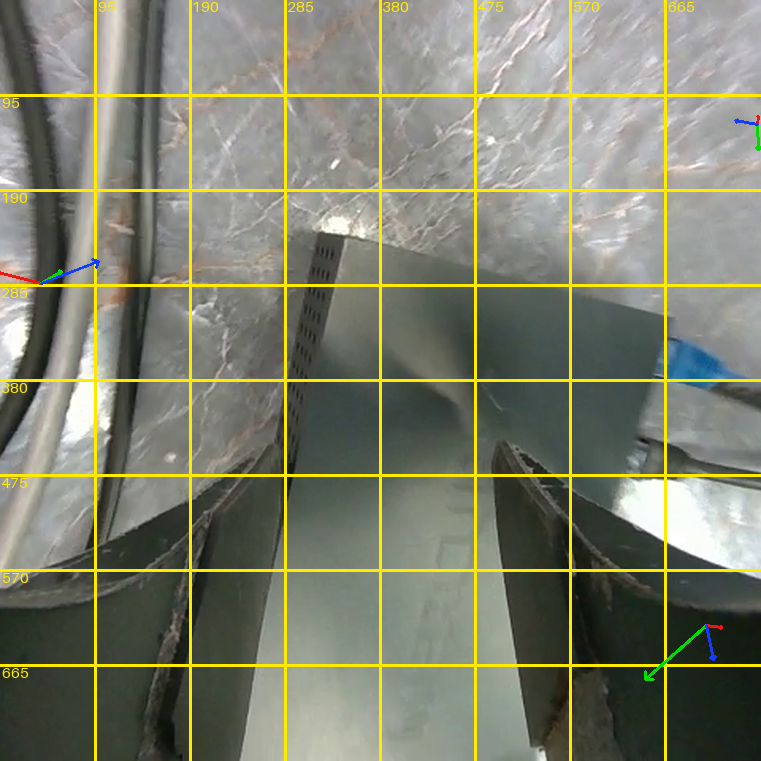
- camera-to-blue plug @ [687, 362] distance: 19.0 centimetres
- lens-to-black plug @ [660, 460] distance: 19.8 centimetres
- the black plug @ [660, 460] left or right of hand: right
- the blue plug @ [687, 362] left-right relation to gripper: right
